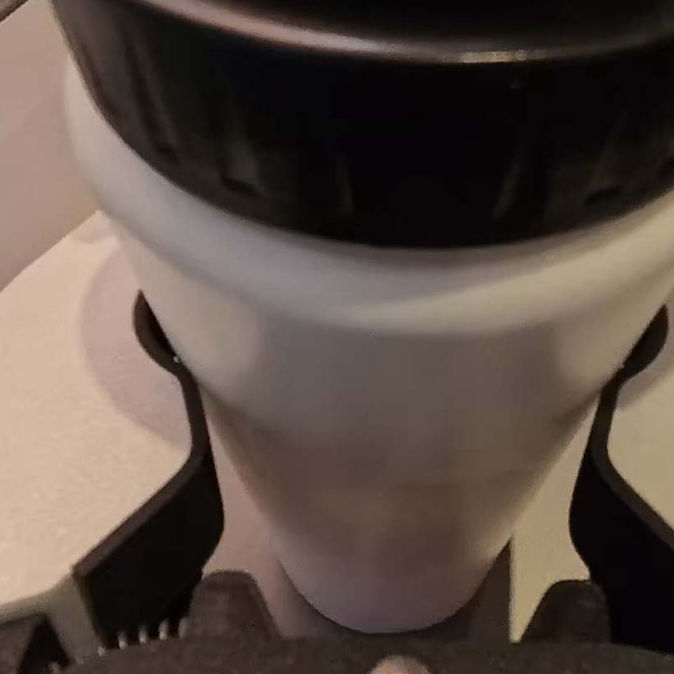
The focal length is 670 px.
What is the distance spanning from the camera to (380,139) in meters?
0.041

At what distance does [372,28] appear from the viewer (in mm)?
37

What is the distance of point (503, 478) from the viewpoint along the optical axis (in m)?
0.091

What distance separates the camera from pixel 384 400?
67 mm

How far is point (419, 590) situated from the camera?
0.135 metres

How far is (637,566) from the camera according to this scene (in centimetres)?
7.0

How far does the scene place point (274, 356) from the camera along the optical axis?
6.6 cm

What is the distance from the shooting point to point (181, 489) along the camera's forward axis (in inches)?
2.91

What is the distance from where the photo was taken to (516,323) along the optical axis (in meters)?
0.055

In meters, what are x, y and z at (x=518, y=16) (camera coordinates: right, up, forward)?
(0.011, 0.019, 0.037)
